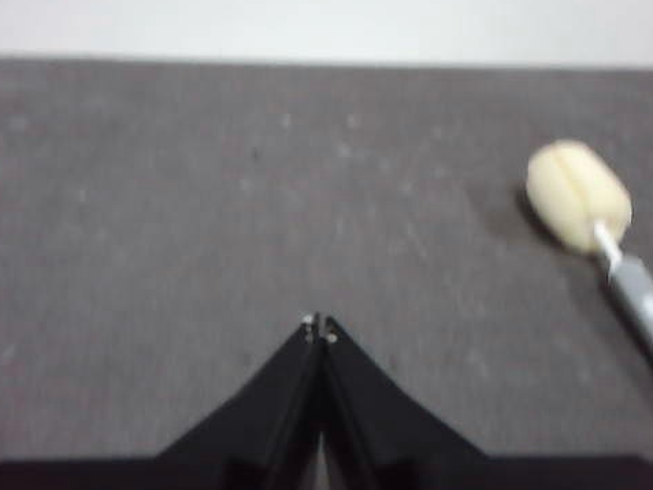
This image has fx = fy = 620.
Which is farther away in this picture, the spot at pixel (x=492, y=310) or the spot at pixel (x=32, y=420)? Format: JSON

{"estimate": "spot at pixel (x=492, y=310)"}

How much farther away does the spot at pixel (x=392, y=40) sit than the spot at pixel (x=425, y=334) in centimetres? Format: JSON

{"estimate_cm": 37.9}

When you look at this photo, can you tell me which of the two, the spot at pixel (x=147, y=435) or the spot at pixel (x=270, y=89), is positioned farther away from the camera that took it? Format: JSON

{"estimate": "spot at pixel (x=270, y=89)"}

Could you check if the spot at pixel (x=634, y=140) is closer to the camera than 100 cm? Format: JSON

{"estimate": true}

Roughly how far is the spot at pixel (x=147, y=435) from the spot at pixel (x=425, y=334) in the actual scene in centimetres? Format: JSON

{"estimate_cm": 14.5}

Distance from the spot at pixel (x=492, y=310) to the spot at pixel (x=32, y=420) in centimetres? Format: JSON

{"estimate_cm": 23.4}

